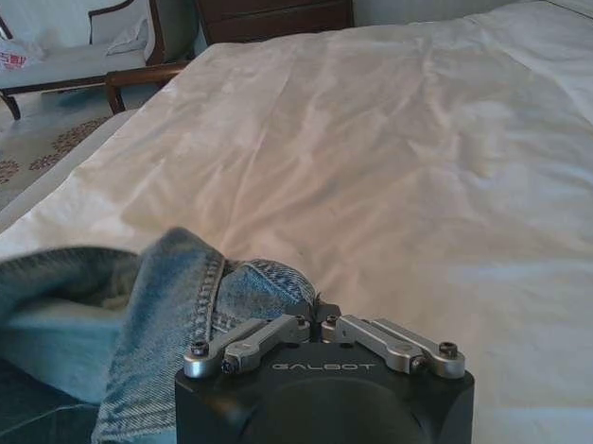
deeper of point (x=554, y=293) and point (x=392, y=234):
point (x=392, y=234)
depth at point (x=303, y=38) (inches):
52.7
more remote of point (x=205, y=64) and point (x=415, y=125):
point (x=205, y=64)
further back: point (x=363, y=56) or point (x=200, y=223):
point (x=363, y=56)
